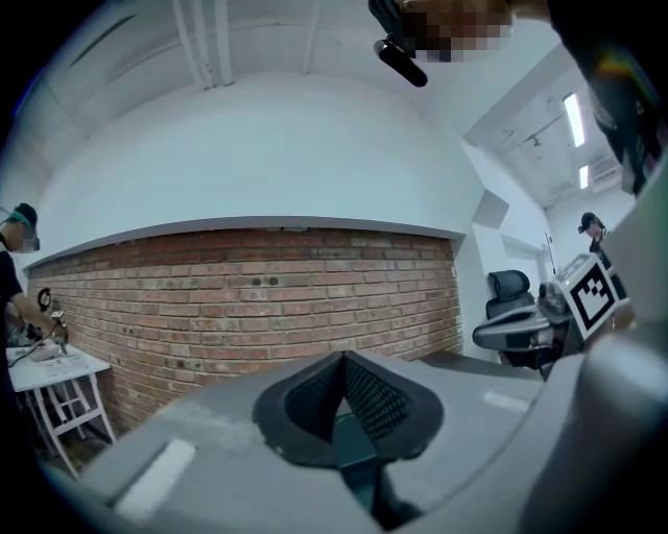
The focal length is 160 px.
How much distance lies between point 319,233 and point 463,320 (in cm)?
98.4

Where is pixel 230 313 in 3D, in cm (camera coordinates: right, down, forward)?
(-42.2, 17.9, 54.5)

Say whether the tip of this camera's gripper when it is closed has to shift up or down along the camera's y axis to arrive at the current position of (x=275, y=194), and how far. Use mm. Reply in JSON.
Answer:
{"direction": "up", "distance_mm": 336}

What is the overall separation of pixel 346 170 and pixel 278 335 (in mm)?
761

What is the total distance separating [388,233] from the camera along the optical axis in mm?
790

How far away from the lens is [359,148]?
696mm

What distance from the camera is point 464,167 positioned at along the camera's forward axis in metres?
0.70

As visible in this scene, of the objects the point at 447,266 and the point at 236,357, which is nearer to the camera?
the point at 236,357

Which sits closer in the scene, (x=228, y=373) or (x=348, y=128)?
(x=228, y=373)

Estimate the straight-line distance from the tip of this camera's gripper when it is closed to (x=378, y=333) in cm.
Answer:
63.6

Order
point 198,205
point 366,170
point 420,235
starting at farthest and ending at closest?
point 420,235 > point 366,170 > point 198,205

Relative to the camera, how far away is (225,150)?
533 mm

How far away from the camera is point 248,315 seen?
0.56 m

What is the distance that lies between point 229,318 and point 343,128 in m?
1.10

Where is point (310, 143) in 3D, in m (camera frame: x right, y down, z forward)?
(-0.124, -0.603, 0.636)

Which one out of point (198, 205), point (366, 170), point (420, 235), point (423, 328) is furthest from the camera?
point (420, 235)

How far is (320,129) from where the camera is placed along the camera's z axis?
0.67m

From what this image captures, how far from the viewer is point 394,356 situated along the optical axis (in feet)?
2.18

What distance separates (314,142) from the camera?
0.64m

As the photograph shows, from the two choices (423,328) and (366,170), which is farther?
(423,328)

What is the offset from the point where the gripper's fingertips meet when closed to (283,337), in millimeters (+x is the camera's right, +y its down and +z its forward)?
(-217, 220, 467)

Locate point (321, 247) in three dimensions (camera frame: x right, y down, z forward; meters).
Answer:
(-0.063, -0.092, 0.689)

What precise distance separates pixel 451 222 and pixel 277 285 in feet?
3.12

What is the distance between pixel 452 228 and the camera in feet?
2.44

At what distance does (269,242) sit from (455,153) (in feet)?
4.07

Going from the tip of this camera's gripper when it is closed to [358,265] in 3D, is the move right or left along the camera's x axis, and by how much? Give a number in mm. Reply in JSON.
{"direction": "right", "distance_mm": 94}

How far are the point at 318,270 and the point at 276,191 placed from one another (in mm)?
364
